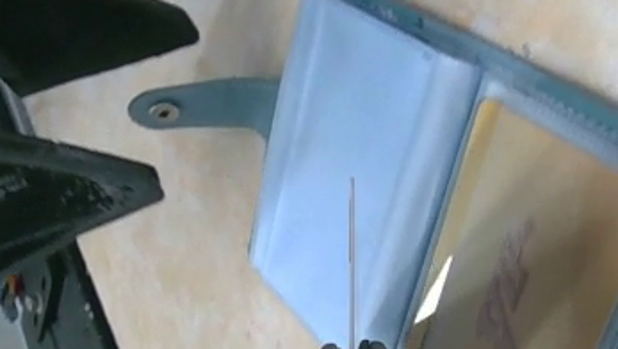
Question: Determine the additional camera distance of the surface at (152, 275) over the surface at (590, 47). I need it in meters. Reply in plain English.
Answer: Depth-wise, the surface at (152, 275) exceeds the surface at (590, 47) by 0.209 m.

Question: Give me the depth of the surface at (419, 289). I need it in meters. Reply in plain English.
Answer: The surface at (419, 289) sits 0.197 m from the camera.

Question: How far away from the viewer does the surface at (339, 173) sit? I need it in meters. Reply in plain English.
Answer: The surface at (339, 173) is at a depth of 0.221 m.

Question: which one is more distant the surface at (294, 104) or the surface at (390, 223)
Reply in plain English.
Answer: Of the two, the surface at (294, 104) and the surface at (390, 223), the farther is the surface at (294, 104).

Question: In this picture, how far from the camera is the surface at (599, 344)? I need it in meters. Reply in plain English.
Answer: Looking through the camera, the surface at (599, 344) is about 0.149 m away.

